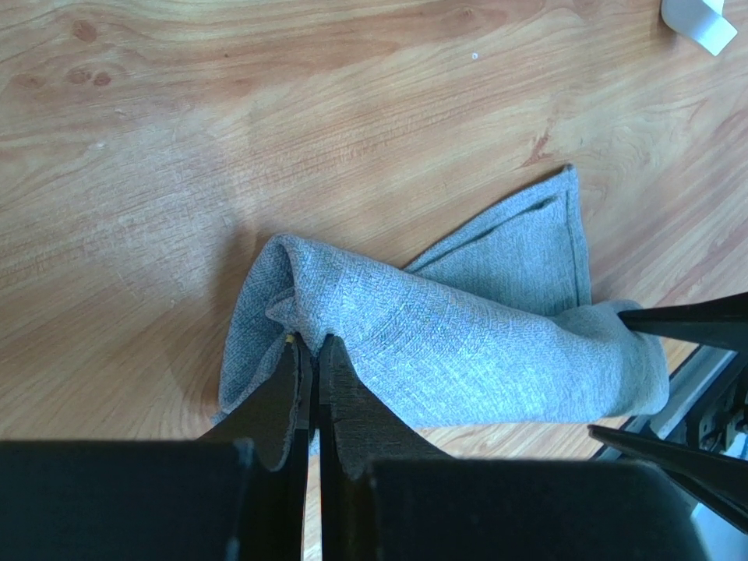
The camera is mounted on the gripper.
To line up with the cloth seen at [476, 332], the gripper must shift right.
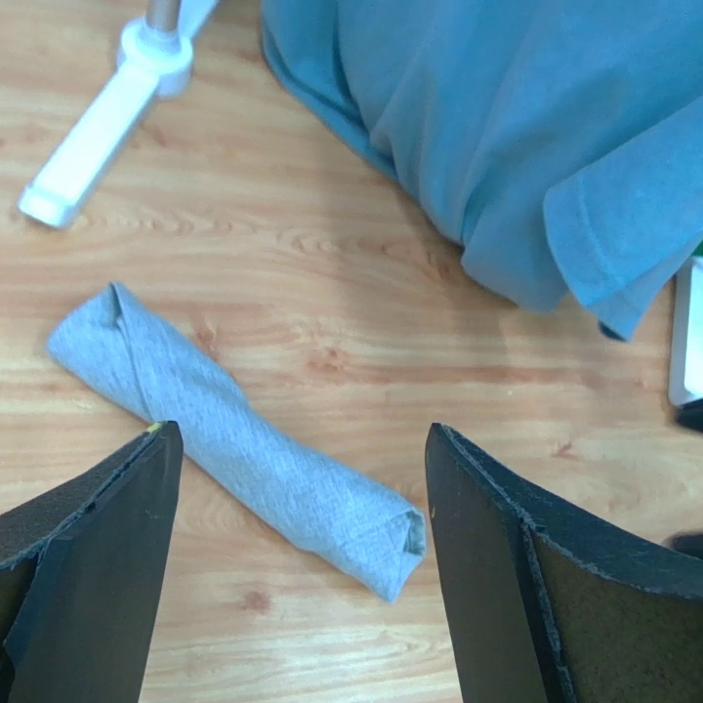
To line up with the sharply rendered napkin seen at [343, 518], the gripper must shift right.
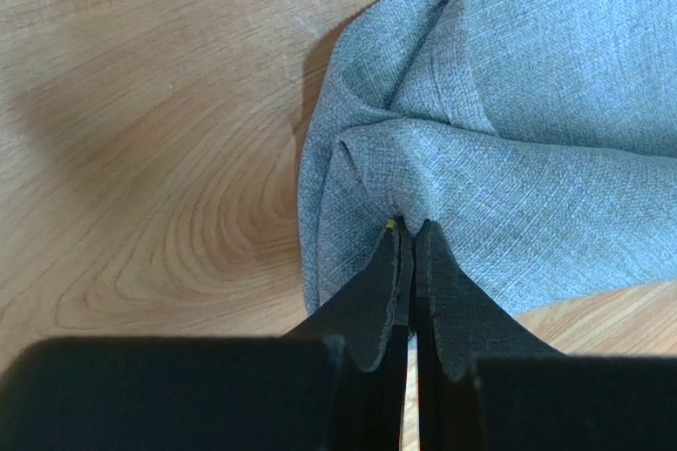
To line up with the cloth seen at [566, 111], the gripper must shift right.
